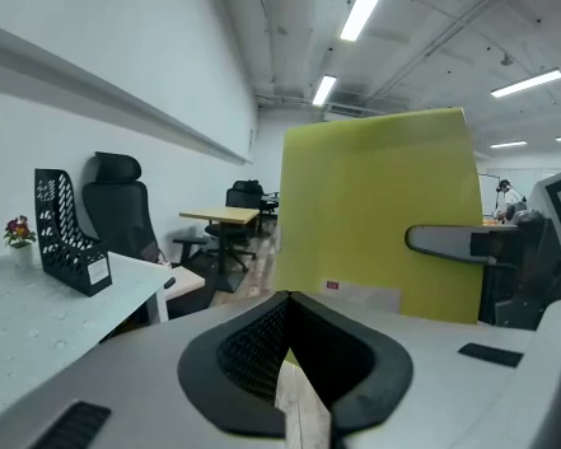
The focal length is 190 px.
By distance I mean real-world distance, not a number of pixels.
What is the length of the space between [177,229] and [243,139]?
7.831 feet

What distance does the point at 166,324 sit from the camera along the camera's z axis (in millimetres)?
72

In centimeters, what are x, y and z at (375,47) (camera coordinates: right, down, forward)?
(151.8, -276.0, 206.2)

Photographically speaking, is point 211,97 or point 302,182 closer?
point 302,182

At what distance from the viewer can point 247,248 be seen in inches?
113.23

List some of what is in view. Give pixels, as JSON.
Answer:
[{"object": "folder", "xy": [384, 207]}]

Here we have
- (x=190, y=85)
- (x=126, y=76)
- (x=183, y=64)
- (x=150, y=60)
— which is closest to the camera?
(x=126, y=76)

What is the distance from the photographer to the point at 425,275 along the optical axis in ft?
0.536

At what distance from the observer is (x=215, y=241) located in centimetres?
249.6

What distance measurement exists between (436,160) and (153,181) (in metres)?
1.709

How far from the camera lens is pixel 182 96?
1.250 metres

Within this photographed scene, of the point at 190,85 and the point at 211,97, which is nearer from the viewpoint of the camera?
the point at 190,85

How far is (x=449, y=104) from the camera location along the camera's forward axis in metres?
3.197

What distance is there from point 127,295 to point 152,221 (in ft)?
3.927

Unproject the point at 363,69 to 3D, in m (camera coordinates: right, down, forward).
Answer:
(1.535, -2.836, 2.667)

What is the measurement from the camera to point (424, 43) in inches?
66.53

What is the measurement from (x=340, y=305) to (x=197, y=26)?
83.74 inches

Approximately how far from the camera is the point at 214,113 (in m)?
1.944
